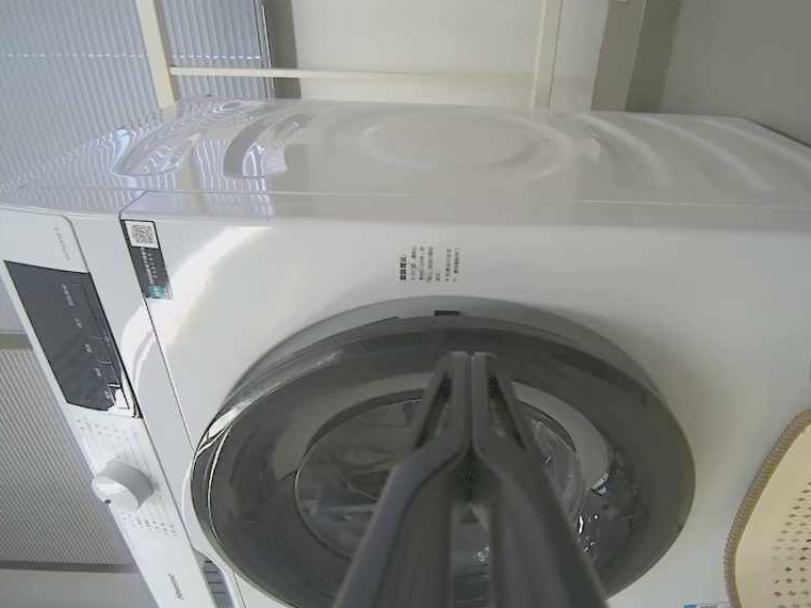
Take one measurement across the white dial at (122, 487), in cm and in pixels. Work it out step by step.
Physical size ≈ 5.2 cm
Edges: (103, 467), (140, 505)
Apparent size = sqrt((140 - 103)^2 + (505 - 467)^2) = 53 px
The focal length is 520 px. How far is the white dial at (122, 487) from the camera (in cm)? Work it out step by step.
Depth = focal length * physical size / apparent size = 520 * 5.2 / 53 = 51.0 cm
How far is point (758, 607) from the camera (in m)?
0.520
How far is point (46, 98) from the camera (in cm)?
108.7
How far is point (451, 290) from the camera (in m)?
0.401
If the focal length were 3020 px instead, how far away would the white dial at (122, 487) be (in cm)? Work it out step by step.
Depth = focal length * physical size / apparent size = 3020 * 5.2 / 53 = 296.3 cm
